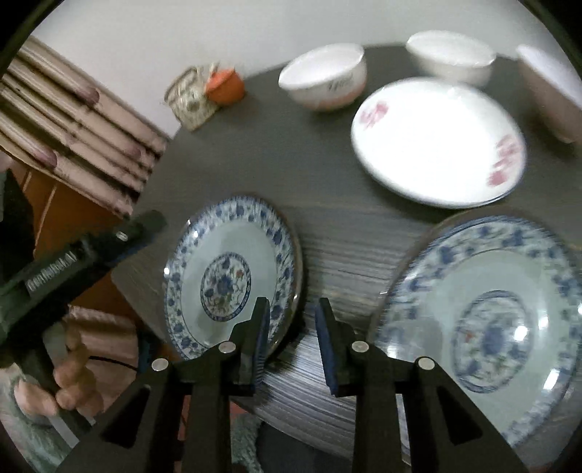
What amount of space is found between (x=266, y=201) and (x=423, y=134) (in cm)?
16.7

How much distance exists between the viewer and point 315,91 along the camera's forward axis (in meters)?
0.202

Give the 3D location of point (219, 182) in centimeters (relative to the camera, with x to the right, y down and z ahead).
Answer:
(-10.3, -9.2, 29.5)

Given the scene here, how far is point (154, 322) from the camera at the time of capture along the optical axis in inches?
10.27

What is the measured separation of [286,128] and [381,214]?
0.185 metres

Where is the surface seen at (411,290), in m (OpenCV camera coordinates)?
(0.075, 0.027, 0.126)

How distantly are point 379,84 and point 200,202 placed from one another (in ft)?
0.995

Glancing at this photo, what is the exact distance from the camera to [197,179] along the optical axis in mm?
332

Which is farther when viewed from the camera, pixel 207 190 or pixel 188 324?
pixel 207 190

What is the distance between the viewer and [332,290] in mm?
168

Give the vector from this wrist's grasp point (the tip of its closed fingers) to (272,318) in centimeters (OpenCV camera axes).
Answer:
(-1.7, 1.8, 3.8)

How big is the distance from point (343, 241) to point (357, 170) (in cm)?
7.2

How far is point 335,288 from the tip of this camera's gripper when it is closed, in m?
0.050

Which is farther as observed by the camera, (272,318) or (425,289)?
(272,318)

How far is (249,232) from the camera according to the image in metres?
0.219

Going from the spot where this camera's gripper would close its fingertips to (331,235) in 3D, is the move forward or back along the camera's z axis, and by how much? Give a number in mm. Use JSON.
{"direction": "forward", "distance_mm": 56}

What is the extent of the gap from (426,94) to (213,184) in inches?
11.77

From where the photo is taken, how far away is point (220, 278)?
217 millimetres

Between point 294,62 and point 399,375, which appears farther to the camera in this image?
point 294,62

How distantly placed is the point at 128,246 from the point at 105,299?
3.321 ft

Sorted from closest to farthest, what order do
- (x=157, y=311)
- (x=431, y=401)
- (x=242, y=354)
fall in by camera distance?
(x=431, y=401) < (x=242, y=354) < (x=157, y=311)

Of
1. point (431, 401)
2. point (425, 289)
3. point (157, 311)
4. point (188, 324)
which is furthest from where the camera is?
point (157, 311)

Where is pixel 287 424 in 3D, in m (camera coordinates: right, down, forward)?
(-0.005, 0.142, 0.141)

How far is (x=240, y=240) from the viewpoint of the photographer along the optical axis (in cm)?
22.1

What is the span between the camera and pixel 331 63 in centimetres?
22.8

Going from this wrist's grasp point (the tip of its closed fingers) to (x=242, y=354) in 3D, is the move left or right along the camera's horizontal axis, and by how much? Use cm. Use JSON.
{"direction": "left", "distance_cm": 2.0}

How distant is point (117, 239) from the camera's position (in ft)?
0.284
